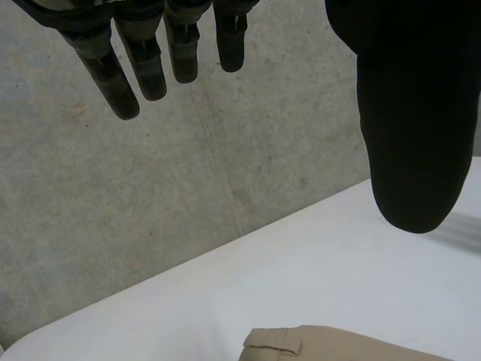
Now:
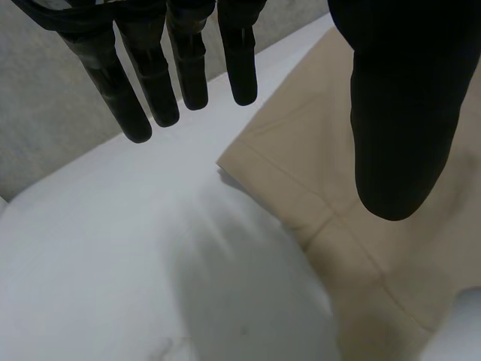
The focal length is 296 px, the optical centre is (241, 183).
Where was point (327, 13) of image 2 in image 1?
[334, 193]
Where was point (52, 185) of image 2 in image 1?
[52, 342]
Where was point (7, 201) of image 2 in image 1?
[5, 349]
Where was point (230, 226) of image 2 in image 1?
out of view
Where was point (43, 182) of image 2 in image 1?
[45, 331]
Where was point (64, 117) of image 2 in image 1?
[84, 268]
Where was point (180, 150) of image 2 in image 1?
[183, 347]
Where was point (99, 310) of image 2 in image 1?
out of view
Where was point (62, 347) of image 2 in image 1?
out of view
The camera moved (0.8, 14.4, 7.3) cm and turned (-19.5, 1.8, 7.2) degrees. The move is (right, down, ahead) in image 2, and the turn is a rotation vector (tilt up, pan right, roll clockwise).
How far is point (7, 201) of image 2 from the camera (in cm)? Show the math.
Same point in image 1: (5, 349)
Lens distortion: small
Corrected for the turn = (5, 349) rotated by (19.5, -1.8, -7.2) degrees = (36, 261)
Shift in y = 261 - 201 = 60 px
Pixels from centre = 261 - 183 = 78 px
Depth = (focal length · move down - pixels from centre · move ahead) / shift = (296 · 14.4 - 78 · 7.3) / 60 = (4262.4 - 569.4) / 60 = 3693 / 60 = 61.5 cm
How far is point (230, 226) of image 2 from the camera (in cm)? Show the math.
Same point in image 1: out of view, so can't triangulate
Depth ≈ 24.5 cm
